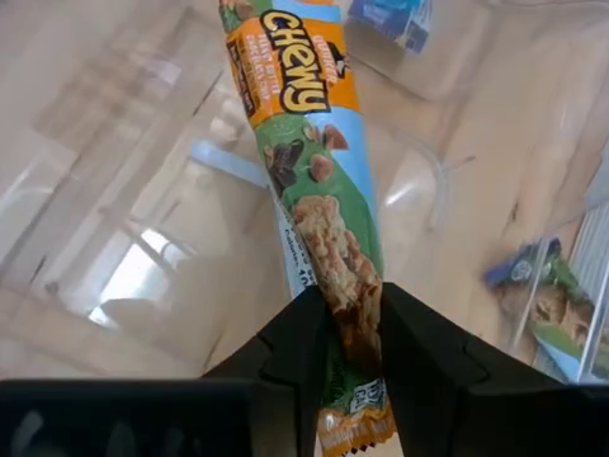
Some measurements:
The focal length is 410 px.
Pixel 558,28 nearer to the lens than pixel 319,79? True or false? False.
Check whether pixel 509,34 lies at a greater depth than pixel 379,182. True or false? True.
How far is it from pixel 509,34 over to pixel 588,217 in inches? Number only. 4.7
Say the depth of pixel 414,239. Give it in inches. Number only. 8.3
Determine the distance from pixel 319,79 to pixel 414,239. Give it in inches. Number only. 4.8
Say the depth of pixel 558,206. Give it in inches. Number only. 9.3
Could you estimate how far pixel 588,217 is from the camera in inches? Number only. 9.4
